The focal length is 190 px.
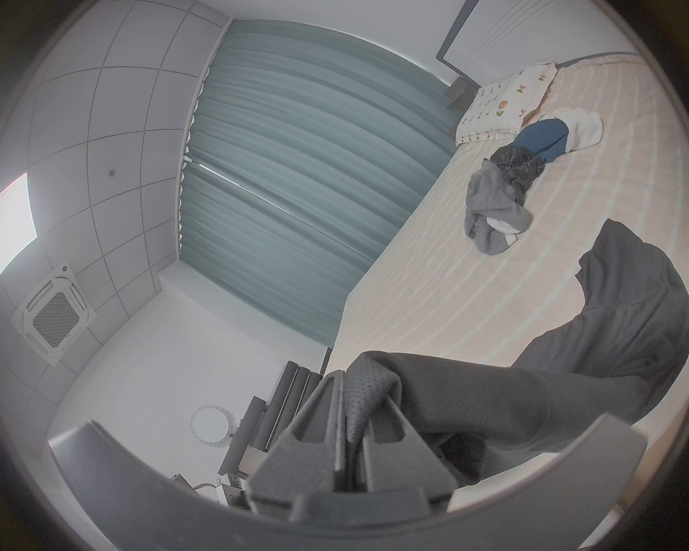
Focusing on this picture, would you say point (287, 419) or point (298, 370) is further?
point (298, 370)

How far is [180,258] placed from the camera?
243.9 centimetres

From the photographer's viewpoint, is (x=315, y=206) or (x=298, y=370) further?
(x=298, y=370)

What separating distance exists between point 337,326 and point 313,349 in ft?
2.018

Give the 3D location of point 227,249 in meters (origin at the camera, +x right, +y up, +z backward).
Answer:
(-1.499, 0.348, -2.142)

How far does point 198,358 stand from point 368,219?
8.860ft

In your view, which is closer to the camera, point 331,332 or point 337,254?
point 337,254

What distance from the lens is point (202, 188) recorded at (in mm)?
1731

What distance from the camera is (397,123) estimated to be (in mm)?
1174

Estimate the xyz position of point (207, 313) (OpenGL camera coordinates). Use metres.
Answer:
(-1.925, -0.530, -2.239)

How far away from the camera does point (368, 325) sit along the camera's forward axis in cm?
93.7

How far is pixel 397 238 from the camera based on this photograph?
129.4 cm

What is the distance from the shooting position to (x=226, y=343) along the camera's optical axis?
223.1cm

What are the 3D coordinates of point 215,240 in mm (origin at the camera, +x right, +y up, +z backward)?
(-1669, 469, -2101)

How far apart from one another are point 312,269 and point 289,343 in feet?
4.141

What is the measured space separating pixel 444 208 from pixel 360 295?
0.826 metres

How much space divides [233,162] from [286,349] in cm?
243.9

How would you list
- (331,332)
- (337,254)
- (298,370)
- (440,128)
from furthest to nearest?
(331,332) → (298,370) → (337,254) → (440,128)

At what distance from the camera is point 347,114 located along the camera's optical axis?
119.6 centimetres

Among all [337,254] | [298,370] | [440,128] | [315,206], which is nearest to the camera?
[440,128]

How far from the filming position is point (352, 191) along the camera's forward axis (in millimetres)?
1541

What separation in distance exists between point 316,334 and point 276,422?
51.98 inches

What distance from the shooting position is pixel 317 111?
1206mm
